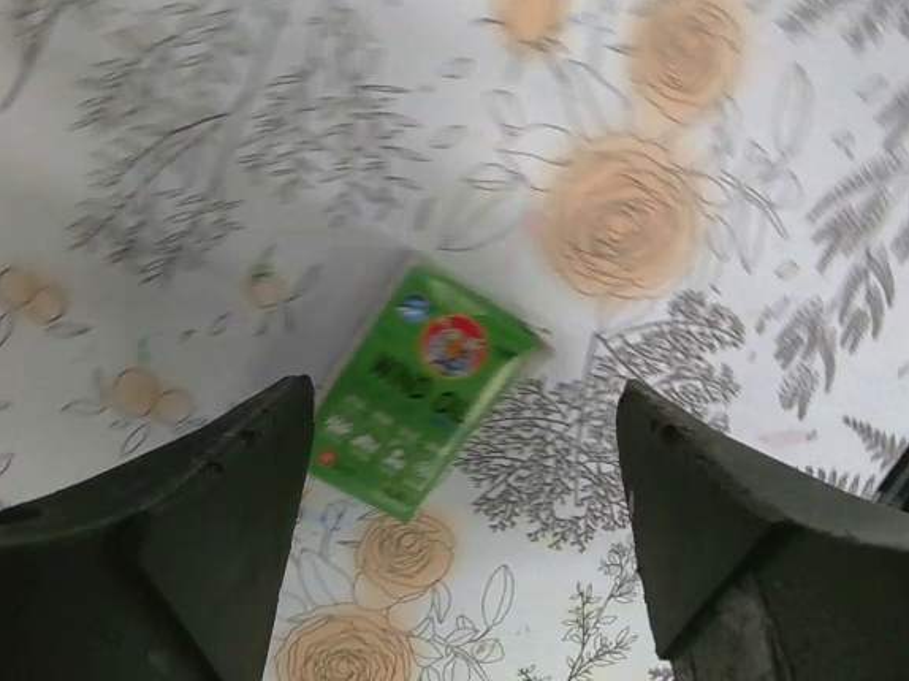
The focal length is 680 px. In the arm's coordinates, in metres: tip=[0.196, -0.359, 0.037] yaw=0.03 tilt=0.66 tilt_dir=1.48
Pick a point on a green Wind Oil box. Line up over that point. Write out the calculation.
Green Wind Oil box: pixel (445, 349)
Going straight down, the gripper lands at: (459, 391)
Offset right in the picture ≈ -0.003 m
Offset up in the picture ≈ 0.009 m
Picture right, in the arm's axes = (cos(yaw), sin(yaw)) = (cos(0.03), sin(0.03)) = (1.000, 0.030)
Picture up, in the arm's axes = (-sin(yaw), cos(yaw)) = (-0.030, 1.000)
Move = offset right · picture right + offset up · picture up = -0.003 · (1.000, 0.030) + 0.009 · (-0.030, 1.000) = (-0.003, 0.009) m
New position = tip + move = (0.196, -0.359) + (-0.003, 0.009) = (0.193, -0.350) m
Distance to move = √((-0.003)² + 0.009²) = 0.009 m
Lined up before moving (within 0.02 m)? 0.009 < 0.02, so yes
